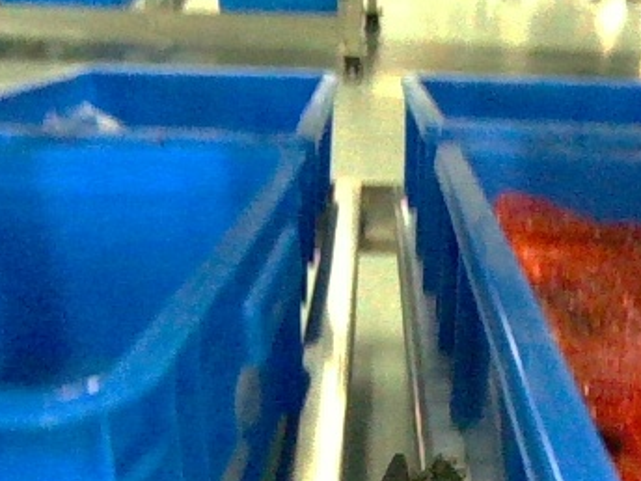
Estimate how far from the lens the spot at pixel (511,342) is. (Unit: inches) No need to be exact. 10 inches.
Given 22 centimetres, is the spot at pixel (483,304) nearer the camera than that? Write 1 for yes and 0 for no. 0
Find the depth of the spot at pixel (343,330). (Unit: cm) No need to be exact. 67 centimetres.
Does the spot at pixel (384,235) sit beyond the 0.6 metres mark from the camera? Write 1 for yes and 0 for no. 1
